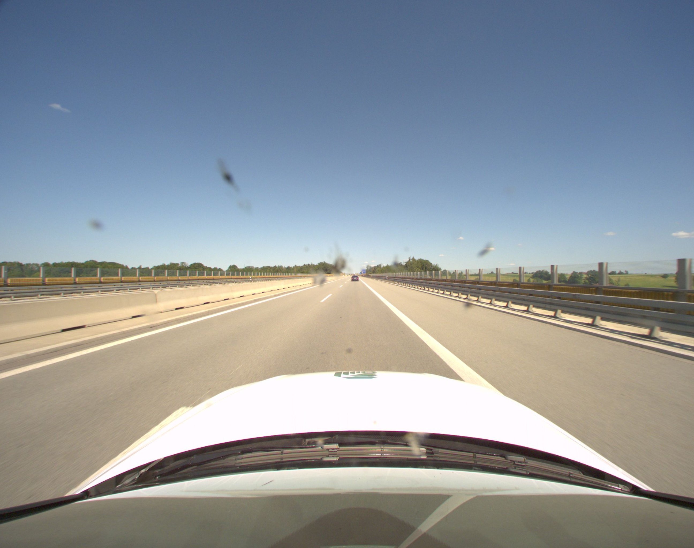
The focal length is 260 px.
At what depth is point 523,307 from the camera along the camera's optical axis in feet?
34.8

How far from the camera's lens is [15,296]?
15.9 metres

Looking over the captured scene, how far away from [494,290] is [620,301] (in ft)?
26.5

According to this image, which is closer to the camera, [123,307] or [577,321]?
[577,321]

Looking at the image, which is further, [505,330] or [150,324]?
[150,324]

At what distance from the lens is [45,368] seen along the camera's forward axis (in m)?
4.64

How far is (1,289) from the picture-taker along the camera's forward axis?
16268 mm

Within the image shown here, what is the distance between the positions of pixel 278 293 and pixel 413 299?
37.9ft

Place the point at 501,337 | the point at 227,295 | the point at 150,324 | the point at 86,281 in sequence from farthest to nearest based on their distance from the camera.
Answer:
the point at 86,281 → the point at 227,295 → the point at 150,324 → the point at 501,337

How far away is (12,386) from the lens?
391 cm

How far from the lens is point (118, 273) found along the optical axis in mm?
24537

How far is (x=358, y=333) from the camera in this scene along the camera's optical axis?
22.5 ft

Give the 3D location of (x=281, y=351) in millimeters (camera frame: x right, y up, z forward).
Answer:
(-1458, -1602, 5343)

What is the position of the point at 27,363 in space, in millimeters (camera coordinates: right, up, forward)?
(-6065, -1691, 4864)

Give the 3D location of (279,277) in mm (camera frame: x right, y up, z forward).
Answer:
(-21172, -1476, 75755)

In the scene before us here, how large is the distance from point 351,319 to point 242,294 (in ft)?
35.4

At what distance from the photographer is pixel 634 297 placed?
19.9 ft

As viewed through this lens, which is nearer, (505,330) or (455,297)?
(505,330)

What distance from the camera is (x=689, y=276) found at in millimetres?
6146

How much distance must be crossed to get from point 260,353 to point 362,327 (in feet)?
10.6

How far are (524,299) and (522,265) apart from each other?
317cm

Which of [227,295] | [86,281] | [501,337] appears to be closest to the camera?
[501,337]

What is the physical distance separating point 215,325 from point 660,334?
11.6m
